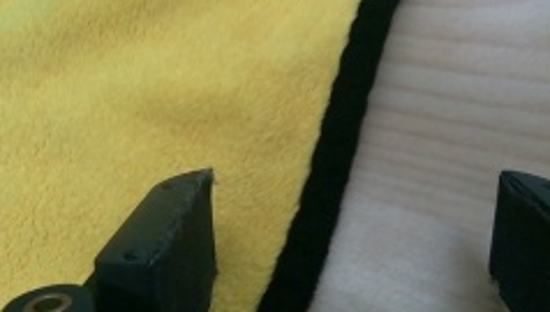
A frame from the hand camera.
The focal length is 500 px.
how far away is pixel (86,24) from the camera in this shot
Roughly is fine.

roughly 14 cm

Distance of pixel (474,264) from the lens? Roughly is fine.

roughly 11 cm

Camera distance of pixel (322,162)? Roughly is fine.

roughly 13 cm

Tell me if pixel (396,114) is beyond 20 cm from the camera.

no

